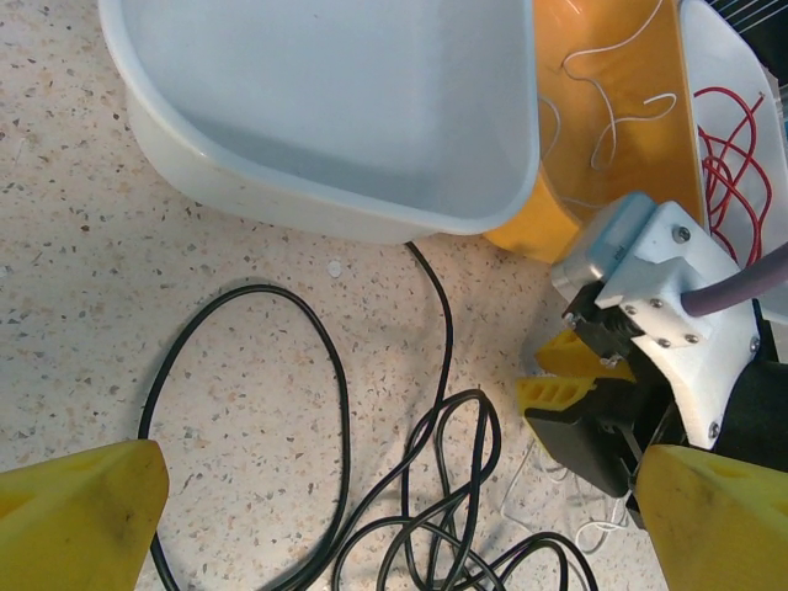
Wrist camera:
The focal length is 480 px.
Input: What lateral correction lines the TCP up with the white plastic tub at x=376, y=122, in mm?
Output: left by 14
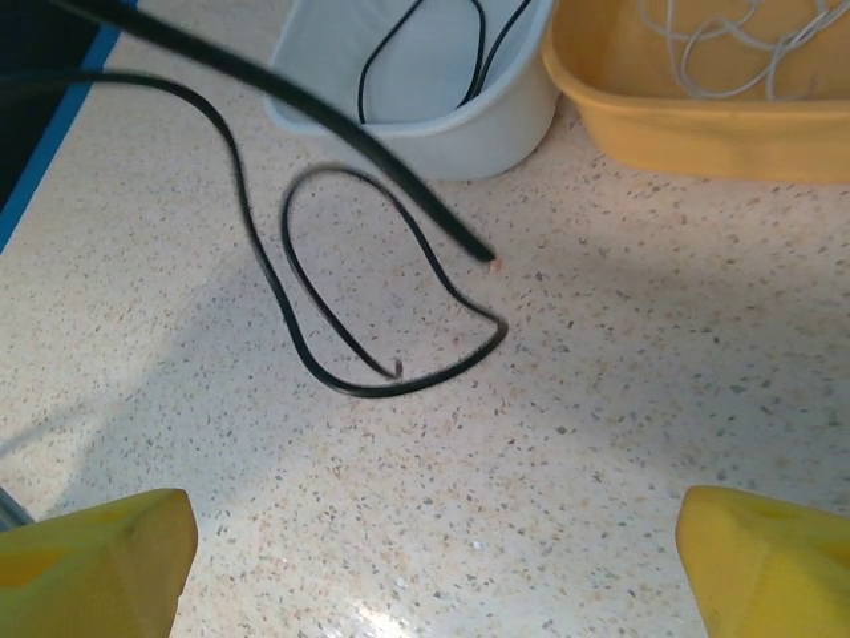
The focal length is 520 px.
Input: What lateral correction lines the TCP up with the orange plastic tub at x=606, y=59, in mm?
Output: right by 88
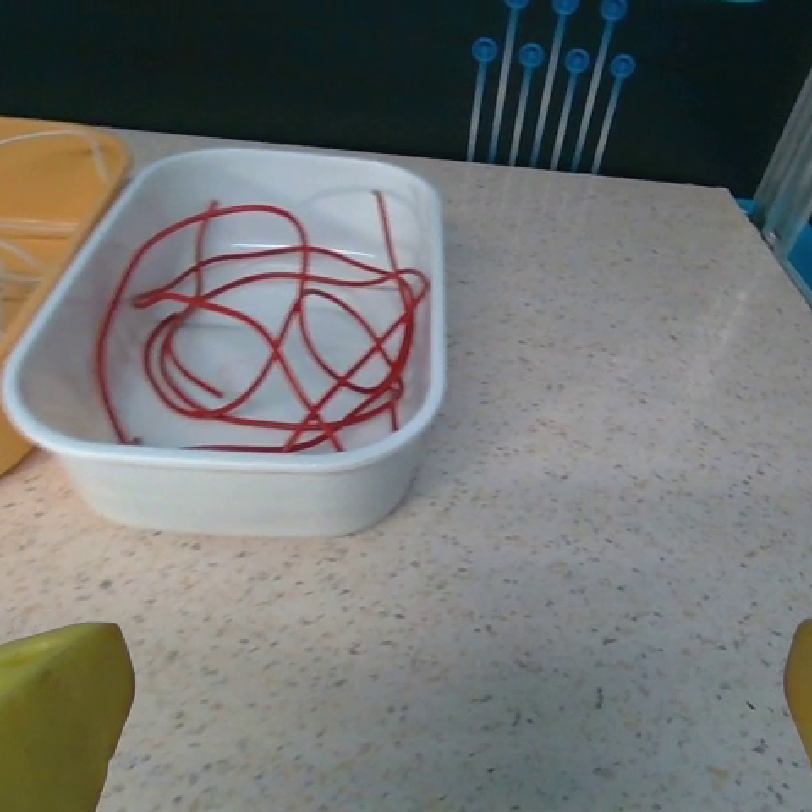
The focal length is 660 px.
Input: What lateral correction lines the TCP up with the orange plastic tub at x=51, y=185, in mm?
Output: left by 242
